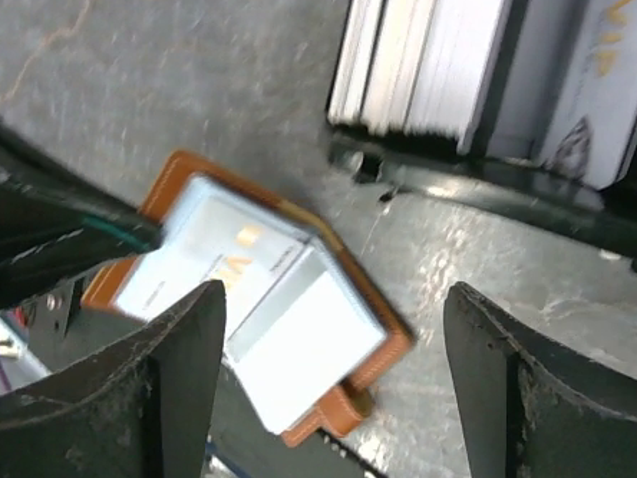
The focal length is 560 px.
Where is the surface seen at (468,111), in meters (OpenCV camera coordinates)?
(0.050, -0.042, 0.183)

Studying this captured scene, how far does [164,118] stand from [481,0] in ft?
0.758

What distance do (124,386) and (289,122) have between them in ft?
0.752

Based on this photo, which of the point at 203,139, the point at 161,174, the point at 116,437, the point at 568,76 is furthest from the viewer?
the point at 203,139

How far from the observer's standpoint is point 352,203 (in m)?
0.279

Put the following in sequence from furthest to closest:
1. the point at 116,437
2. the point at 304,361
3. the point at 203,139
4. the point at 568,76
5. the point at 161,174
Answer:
the point at 203,139
the point at 304,361
the point at 161,174
the point at 568,76
the point at 116,437

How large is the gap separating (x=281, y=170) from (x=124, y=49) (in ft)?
0.501

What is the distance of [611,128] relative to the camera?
0.174 metres

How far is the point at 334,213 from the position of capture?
0.286m

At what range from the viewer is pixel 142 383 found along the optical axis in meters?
0.088

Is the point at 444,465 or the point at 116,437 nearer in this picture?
the point at 116,437

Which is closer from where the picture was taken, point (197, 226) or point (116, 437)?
point (116, 437)

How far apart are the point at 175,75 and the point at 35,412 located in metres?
0.303

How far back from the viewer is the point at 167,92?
34.9 cm

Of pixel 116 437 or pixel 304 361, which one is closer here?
pixel 116 437

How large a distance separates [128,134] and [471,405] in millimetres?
318

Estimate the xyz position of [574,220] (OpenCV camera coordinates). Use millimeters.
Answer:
(67, -5, 145)

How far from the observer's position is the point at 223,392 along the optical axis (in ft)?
1.137

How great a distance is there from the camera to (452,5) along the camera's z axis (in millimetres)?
181

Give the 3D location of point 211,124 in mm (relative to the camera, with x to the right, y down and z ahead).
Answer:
(-62, -67, 330)

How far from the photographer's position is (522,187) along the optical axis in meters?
0.158

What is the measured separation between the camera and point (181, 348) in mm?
108

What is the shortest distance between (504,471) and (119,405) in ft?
0.211
